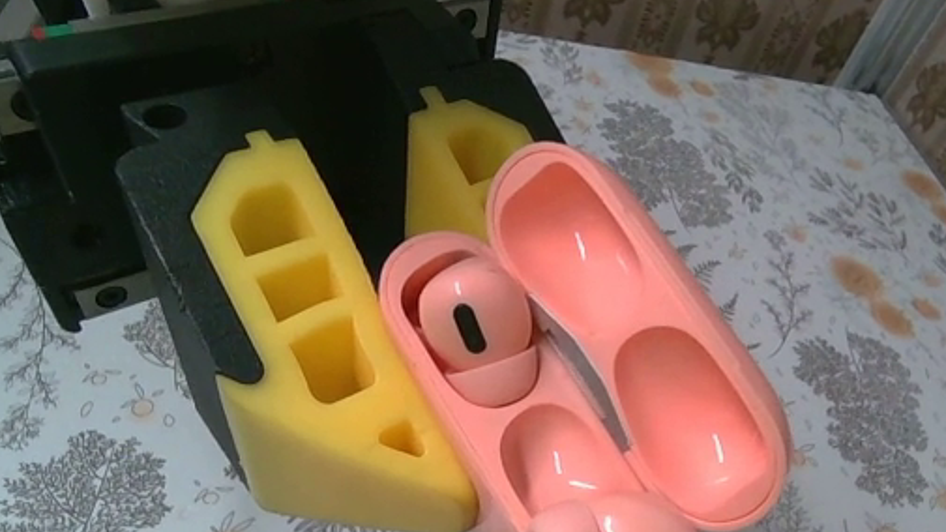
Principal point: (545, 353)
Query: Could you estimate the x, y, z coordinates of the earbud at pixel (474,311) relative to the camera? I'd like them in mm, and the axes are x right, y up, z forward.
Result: (-9, 6, 99)
